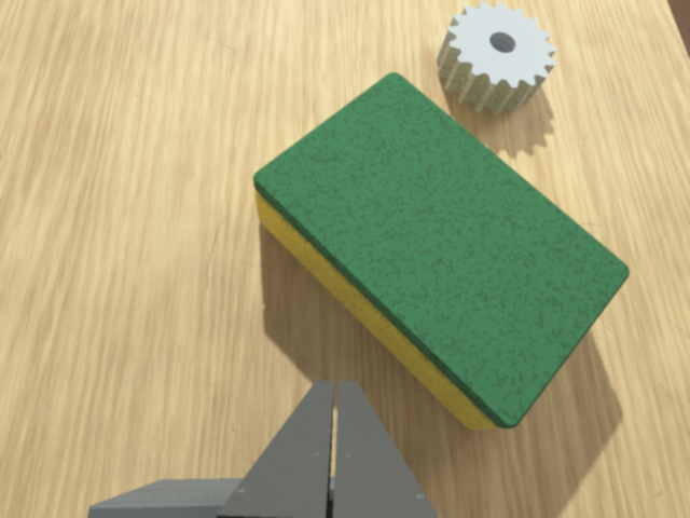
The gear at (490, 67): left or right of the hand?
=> right
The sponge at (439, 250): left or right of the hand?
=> right
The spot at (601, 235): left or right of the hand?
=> right
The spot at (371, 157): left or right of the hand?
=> right
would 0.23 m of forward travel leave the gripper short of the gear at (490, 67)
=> no
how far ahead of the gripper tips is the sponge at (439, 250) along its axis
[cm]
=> 4.6 cm
